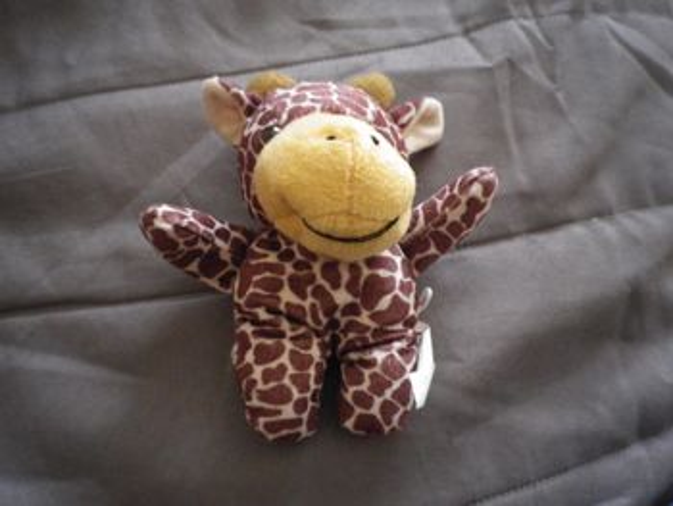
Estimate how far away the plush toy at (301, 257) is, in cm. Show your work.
Opposite edges: (275, 73), (275, 439)
Real size ≈ 17.2 cm
Size in pixels = 439 − 73 = 366 px
Focal length ≈ 540 px
Depth = focal length × real size ÷ size in pixels = 540 × 17.2 ÷ 366 = 25.4 cm
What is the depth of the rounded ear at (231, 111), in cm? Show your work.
Opposite edges: (202, 84), (253, 109)
Real size ≈ 2.8 cm
Size in pixels = √((253 − 202)² + (109 − 84)²) = 57 px
Depth = focal length × real size ÷ size in pixels = 540 × 2.8 ÷ 57 = 26.5 cm
